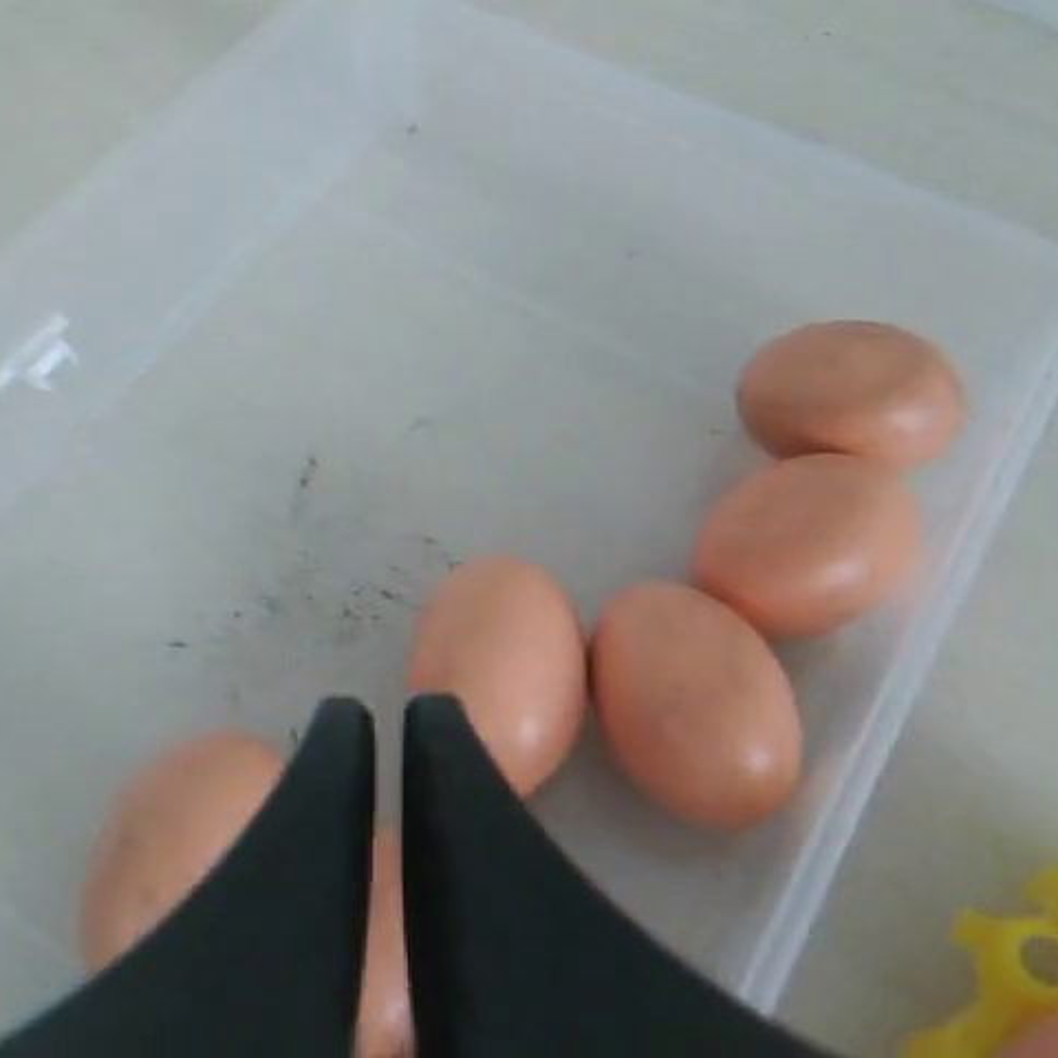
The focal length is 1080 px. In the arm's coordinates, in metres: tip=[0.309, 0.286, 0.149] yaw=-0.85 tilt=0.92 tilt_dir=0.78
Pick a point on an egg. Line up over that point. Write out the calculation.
Egg: at (503, 657)
Spot straight below the gripper: (427, 982)
Error right in the picture ≈ 0.018 m
Error up in the picture ≈ 0.060 m
Picture right, in the arm's axes = (cos(yaw), sin(yaw)) = (cos(-0.85), sin(-0.85)) = (0.660, -0.751)
Picture up, in the arm's axes = (-sin(yaw), cos(yaw)) = (0.751, 0.660)
Move = error right × picture right + error up × picture up = 0.018 × (0.660, -0.751) + 0.060 × (0.751, 0.660) = (0.057, 0.026) m
New position = tip + move = (0.309, 0.286) + (0.057, 0.026) = (0.366, 0.312) m
Length of the move = √(0.057² + 0.026²) = 0.063 m
Already lined up (within 0.02 m)? 0.063 ≥ 0.02, so no
